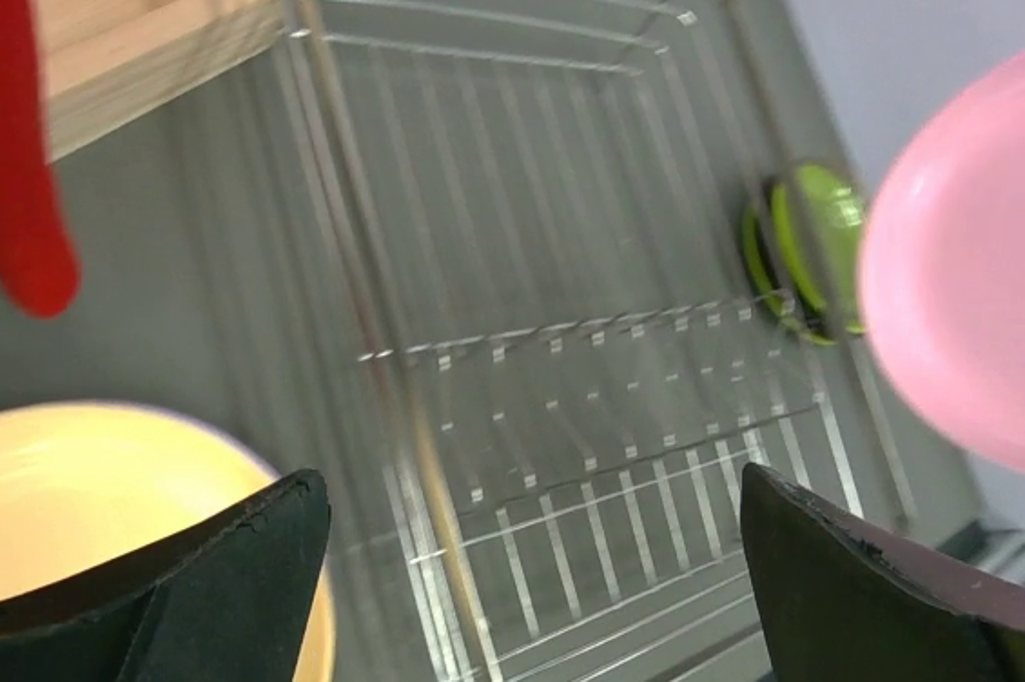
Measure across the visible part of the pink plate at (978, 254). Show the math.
Real span ≈ 17.0 cm
Opposite edges: (978, 82), (978, 452)
Apparent span = 452 − 82 = 370 px
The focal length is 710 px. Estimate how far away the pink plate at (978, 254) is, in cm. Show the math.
Distance from the camera = focal length × real span / apparent span = 710 × 17.0 / 370 = 32.6 cm
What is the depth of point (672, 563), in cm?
47.6
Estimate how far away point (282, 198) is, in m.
0.396
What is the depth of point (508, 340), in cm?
45.2
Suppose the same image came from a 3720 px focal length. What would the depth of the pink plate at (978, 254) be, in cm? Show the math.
Distance from the camera = focal length × real span / apparent span = 3720 × 17.0 / 370 = 170.9 cm
